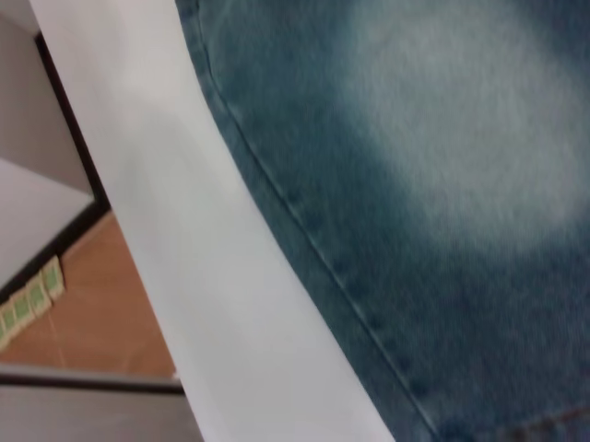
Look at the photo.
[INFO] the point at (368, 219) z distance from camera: 27.7 centimeters.
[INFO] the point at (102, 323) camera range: 121.5 centimeters.
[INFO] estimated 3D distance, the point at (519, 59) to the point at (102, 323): 112.9 centimeters.
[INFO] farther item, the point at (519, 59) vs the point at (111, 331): The point at (111, 331).
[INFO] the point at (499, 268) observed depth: 24.0 centimeters.
